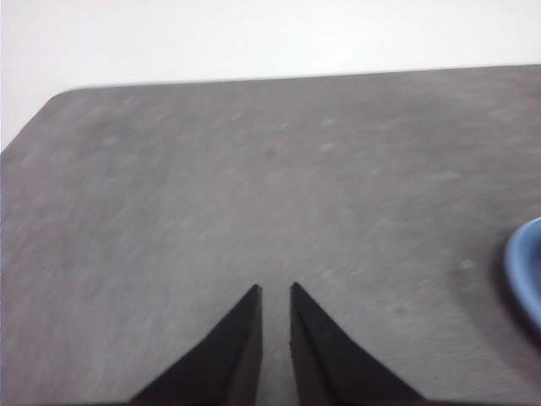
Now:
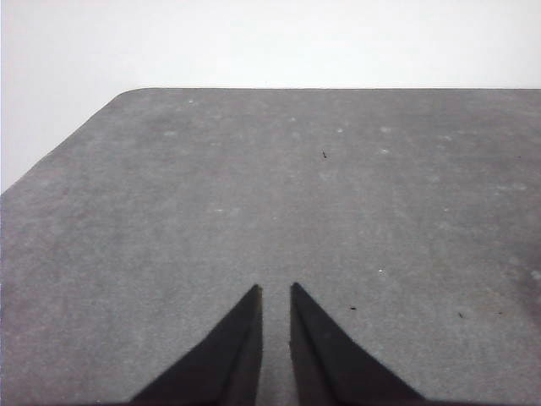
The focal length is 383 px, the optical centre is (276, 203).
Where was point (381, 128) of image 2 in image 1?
[323, 121]
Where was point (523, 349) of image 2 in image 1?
[454, 337]
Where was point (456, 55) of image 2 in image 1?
[391, 40]
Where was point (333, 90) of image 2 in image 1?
[275, 79]
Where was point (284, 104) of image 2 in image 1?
[227, 99]
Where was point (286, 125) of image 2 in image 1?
[230, 123]
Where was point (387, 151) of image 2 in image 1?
[330, 146]
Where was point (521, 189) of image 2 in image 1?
[451, 177]
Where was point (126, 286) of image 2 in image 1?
[80, 317]
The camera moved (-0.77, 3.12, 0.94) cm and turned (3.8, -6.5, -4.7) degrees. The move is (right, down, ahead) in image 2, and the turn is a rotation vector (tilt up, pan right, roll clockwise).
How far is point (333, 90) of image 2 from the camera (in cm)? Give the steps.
In image 1: (275, 79)
Lens distortion: small
With the camera's turn undone = (275, 79) rotated by (-3.8, 6.5, 4.7) degrees = (327, 108)
Shift in y = 108 - 90 = 18 px
Pixels from centre = 108 - 203 = -95 px
Depth = (focal length × move down - pixels from centre × move ahead) / shift = (383 × 3.12 - (-95) × 0.94) / 18 = (1194.96 - (-89.3)) / 18 = 1284.26 / 18 = 71.3 cm
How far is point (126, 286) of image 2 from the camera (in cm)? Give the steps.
In image 1: (80, 317)
Lens distortion: small
With the camera's turn undone = (80, 317) rotated by (-3.8, 6.5, 4.7) degrees = (119, 324)
Shift in y = 324 - 286 = 38 px
Pixels from centre = 324 - 203 = 121 px
Depth = (focal length × move down - pixels from centre × move ahead) / shift = (383 × 3.12 - 121 × 0.94) / 38 = (1194.96 - 113.74) / 38 = 1081.22 / 38 = 28.5 cm
